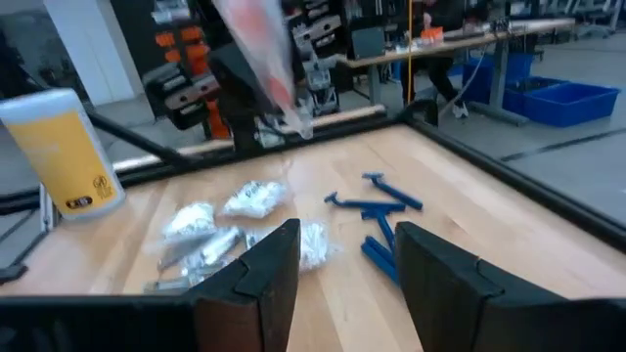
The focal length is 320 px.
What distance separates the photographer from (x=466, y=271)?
0.221 ft

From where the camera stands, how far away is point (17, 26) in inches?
167.97

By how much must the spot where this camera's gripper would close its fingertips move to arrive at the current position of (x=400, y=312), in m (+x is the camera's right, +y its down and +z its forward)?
(0.071, 0.109, 0.189)

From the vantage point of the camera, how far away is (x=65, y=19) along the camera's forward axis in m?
4.28

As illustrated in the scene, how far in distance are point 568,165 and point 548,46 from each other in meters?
3.74

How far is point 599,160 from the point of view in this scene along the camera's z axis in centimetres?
201.2

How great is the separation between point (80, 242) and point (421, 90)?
11.096ft

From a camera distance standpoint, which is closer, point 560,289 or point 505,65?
point 560,289

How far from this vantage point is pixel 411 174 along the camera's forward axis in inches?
20.75

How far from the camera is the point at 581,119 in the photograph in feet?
8.27

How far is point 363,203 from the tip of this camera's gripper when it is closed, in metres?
0.36

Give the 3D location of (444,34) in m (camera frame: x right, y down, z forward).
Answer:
(1.055, -1.158, 2.552)

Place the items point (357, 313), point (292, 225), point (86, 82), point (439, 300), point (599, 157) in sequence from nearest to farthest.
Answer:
point (439, 300), point (292, 225), point (357, 313), point (599, 157), point (86, 82)

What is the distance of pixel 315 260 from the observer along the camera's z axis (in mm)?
365

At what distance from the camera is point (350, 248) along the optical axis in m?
0.39

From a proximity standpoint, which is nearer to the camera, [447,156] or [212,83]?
[212,83]

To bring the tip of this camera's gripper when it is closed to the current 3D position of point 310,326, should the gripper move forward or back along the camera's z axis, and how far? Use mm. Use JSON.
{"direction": "forward", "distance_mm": 191}

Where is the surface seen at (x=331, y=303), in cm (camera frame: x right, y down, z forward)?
(1.7, 12.8, 31.9)

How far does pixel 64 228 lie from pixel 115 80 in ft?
16.62

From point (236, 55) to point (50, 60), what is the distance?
5834 millimetres

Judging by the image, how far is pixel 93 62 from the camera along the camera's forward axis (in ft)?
14.86

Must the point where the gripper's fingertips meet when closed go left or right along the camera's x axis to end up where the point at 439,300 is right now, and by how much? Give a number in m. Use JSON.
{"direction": "right", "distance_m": 0.019}

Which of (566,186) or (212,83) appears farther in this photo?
(566,186)

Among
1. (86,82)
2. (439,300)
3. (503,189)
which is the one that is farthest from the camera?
(86,82)

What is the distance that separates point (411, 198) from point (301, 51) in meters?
0.27

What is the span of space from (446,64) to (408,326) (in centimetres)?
319.2

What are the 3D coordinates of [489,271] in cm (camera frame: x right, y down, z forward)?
(3.8, 2.0, 6.8)
